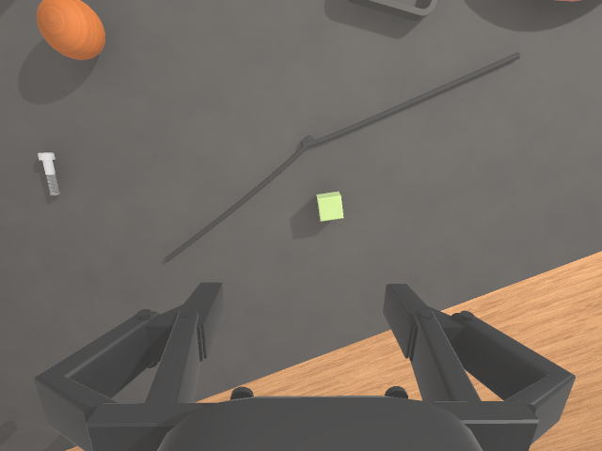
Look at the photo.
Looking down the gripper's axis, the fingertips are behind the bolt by 0.26 m.
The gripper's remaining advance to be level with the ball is 0.22 m.
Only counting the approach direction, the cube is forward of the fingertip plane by 0.23 m.
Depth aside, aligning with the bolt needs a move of 0.30 m left and 0.02 m up.
